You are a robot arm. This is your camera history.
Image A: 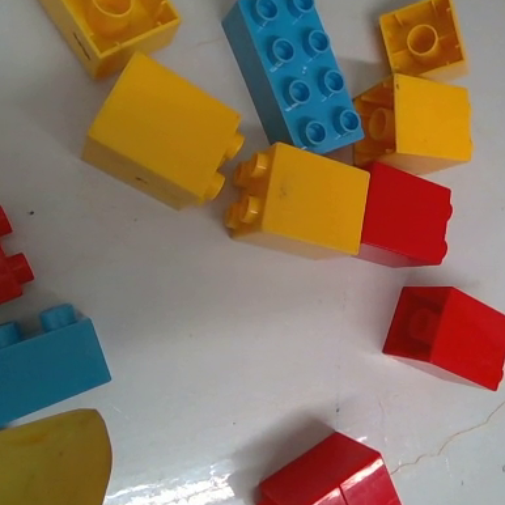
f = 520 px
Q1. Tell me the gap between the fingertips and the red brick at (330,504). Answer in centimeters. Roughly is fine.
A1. Estimated at 10cm.

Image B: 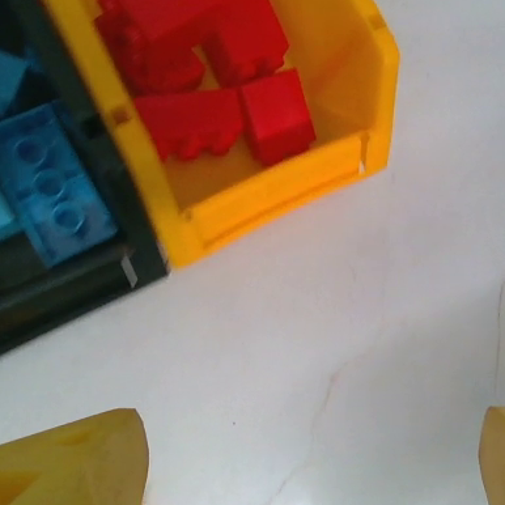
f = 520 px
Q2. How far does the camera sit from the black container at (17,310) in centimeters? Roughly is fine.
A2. Around 20cm.

